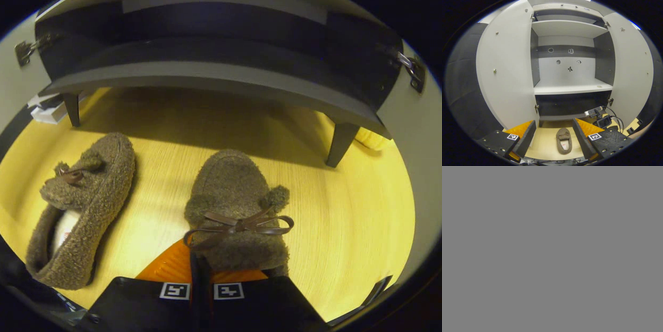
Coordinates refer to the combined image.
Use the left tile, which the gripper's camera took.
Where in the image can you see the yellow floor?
(354, 226)

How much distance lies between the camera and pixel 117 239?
145 mm

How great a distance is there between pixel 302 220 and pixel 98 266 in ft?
0.82

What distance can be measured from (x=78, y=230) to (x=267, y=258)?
15.5cm

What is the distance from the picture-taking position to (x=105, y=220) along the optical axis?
0.13 m

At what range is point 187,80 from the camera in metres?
0.13

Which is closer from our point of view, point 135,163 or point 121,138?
point 121,138

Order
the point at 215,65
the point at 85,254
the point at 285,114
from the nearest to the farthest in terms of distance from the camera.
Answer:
the point at 85,254 → the point at 215,65 → the point at 285,114

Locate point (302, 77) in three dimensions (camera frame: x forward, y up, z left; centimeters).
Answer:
(14.8, 10.8, -9.2)

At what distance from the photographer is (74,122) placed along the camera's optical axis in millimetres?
231

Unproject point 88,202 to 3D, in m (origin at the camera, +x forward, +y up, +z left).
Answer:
(0.113, -0.037, 0.116)

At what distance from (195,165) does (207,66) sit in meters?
0.13

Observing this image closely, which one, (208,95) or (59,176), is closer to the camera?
(59,176)

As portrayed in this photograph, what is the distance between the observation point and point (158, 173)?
20.1 centimetres

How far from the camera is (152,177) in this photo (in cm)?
19.7

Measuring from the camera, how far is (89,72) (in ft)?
0.49

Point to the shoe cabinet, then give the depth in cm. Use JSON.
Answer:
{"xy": [211, 74], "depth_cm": 13.0}

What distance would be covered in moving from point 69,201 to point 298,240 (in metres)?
0.24

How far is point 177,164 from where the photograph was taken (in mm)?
212
